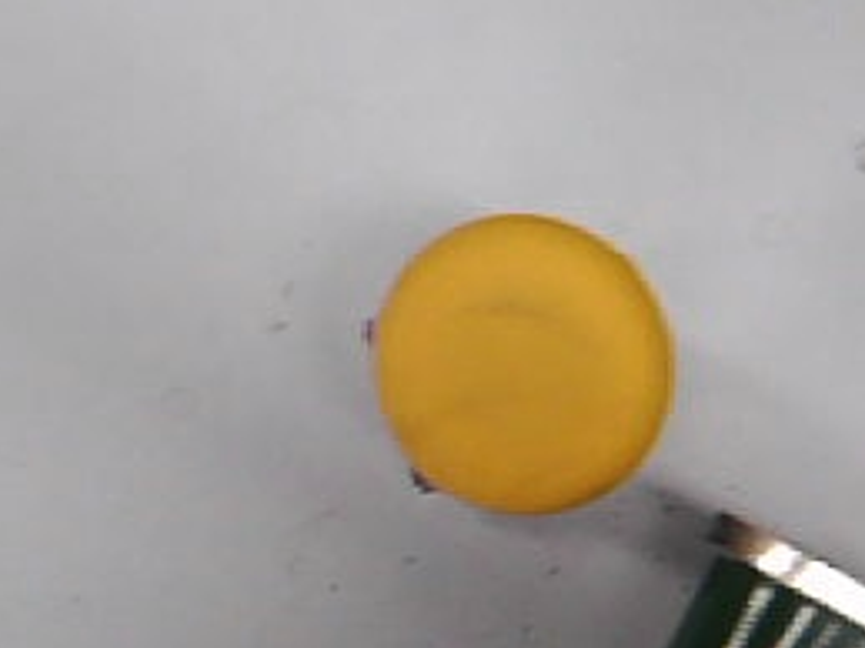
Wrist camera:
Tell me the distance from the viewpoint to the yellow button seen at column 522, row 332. 20.9 centimetres
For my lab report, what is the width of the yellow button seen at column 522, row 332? 3.7 centimetres
